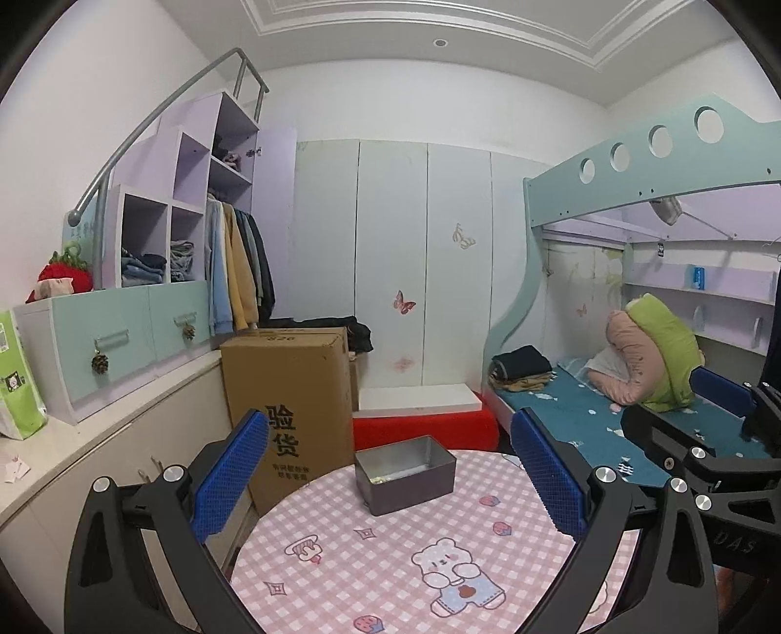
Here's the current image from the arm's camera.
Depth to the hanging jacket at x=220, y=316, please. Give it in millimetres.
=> The depth of the hanging jacket at x=220, y=316 is 1064 mm.
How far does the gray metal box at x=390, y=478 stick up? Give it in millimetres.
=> In this pose, the height of the gray metal box at x=390, y=478 is 68 mm.
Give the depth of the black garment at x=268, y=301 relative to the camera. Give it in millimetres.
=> Looking through the camera, the black garment at x=268, y=301 is about 1471 mm away.
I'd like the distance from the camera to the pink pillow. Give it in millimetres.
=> From the lens, the pink pillow is about 1105 mm away.
